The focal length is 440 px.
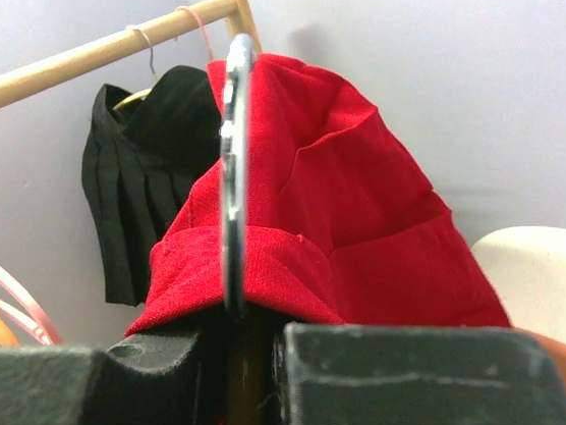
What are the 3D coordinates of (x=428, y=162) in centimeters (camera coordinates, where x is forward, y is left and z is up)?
(65.6, -21.3, 7.3)

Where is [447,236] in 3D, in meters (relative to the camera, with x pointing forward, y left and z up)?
(0.207, -0.076, -0.011)

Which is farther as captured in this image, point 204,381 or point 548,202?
point 548,202

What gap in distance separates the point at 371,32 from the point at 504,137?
0.746ft

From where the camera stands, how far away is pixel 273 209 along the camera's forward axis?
0.444 ft

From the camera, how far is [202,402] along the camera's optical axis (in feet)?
0.250

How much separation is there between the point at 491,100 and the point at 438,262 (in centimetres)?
42.4

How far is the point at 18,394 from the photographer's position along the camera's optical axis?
3.1cm

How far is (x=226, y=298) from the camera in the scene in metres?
0.084

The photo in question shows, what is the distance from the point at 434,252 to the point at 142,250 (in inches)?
23.17

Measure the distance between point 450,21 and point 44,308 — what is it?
0.756m

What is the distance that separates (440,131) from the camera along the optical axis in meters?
0.620

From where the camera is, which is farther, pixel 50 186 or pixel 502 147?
pixel 50 186

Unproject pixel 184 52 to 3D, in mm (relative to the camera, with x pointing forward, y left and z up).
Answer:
(758, 170, 276)

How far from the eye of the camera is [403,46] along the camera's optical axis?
0.595 meters

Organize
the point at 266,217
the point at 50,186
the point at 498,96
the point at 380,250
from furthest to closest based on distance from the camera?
1. the point at 50,186
2. the point at 498,96
3. the point at 380,250
4. the point at 266,217

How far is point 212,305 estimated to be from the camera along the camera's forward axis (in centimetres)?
8.8

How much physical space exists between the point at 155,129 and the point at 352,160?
0.372 metres

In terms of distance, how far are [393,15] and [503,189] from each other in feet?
0.892

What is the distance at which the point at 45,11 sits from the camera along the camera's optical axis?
2.217 ft

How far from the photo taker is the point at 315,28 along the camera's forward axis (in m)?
0.677

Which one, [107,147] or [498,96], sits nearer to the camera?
[498,96]

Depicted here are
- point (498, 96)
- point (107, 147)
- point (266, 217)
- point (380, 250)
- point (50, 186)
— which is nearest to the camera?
point (266, 217)
